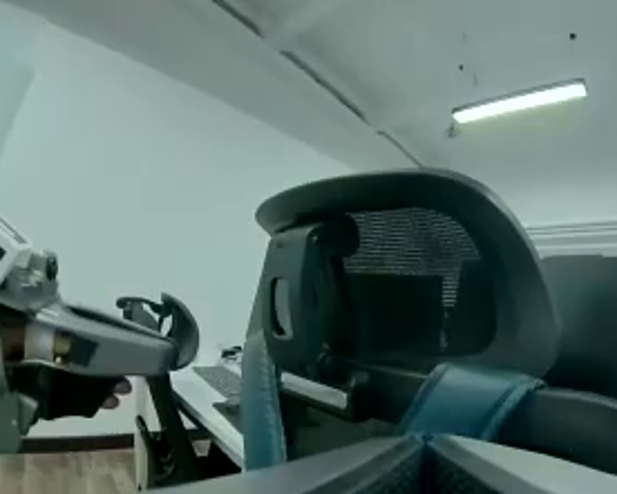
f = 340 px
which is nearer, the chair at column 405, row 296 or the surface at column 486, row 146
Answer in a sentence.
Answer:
That would be the chair at column 405, row 296.
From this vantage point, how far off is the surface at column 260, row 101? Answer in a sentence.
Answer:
That's 2.7 meters.
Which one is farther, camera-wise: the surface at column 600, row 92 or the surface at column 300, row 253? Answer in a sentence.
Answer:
My answer is the surface at column 600, row 92.
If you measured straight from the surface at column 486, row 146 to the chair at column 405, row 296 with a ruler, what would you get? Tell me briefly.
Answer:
About 3.8 meters apart.
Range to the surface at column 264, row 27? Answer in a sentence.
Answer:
That's 2.7 meters.
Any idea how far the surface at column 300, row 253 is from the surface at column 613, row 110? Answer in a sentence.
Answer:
I get 3.6 meters.
